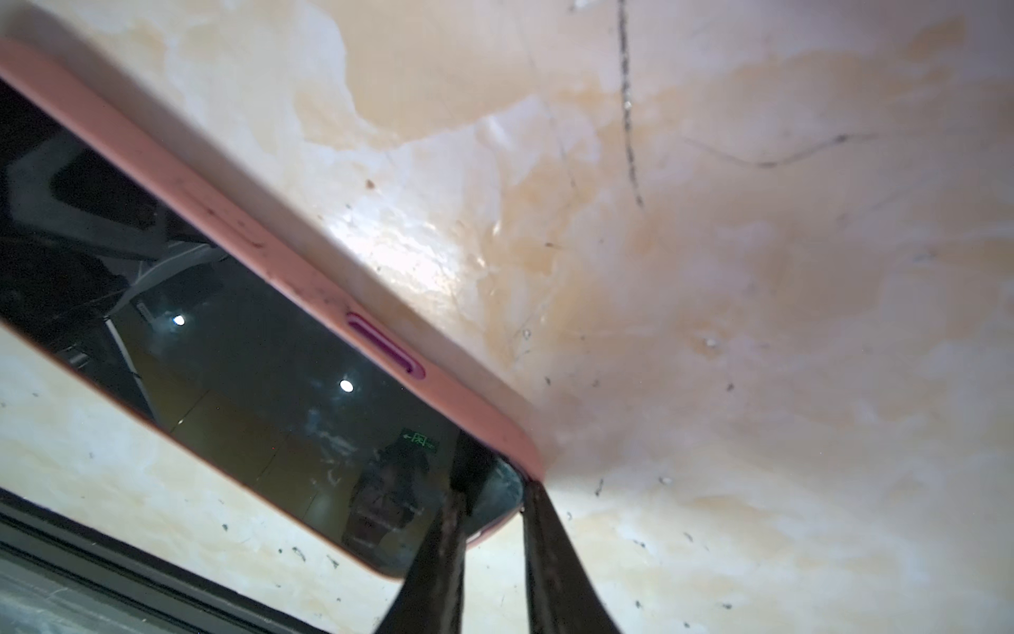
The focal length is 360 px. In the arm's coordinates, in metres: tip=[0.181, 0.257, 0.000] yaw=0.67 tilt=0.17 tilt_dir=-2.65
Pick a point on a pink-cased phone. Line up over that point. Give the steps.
Pink-cased phone: at (90, 109)
Going straight down, the gripper lands at: (487, 504)
Offset right in the picture: about -0.079 m
Offset up in the picture: about 0.088 m
Picture right, in the arm's axes = (cos(yaw), sin(yaw)) = (cos(0.67), sin(0.67)) = (0.784, 0.621)
Picture up, in the arm's axes = (-sin(yaw), cos(yaw)) = (-0.621, 0.784)
Move = offset right * picture right + offset up * picture up = -0.079 * (0.784, 0.621) + 0.088 * (-0.621, 0.784) = (-0.117, 0.020) m
Target = tip + move = (0.181, 0.257) + (-0.117, 0.020) = (0.064, 0.277) m
Distance to move = sqrt((-0.117)^2 + 0.020^2) = 0.119 m
Lined up before the move (within 0.02 m)? 0.119 >= 0.02, so no
